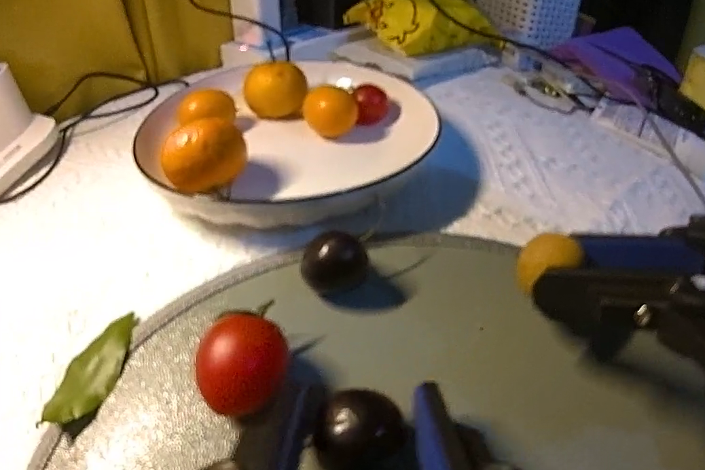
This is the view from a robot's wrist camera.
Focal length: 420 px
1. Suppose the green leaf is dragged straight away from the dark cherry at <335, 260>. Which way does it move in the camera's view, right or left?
left
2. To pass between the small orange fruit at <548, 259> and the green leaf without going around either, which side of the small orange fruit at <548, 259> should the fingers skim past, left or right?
left
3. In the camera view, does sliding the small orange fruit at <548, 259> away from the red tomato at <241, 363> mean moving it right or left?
right
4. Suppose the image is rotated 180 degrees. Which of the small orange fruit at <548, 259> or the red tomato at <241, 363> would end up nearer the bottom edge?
the small orange fruit
